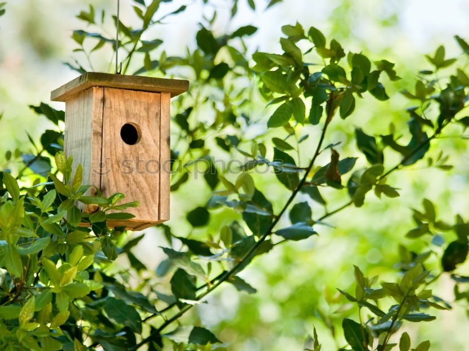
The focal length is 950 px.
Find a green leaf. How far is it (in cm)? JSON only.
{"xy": [297, 232], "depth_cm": 137.7}
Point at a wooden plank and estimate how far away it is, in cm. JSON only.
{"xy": [120, 84], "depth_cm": 136.1}
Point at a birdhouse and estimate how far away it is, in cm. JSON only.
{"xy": [122, 140], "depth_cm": 138.2}
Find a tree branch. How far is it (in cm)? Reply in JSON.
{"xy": [255, 245], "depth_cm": 138.6}
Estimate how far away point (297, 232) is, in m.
1.38
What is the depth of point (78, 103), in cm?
141.5
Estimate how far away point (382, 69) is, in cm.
130.4
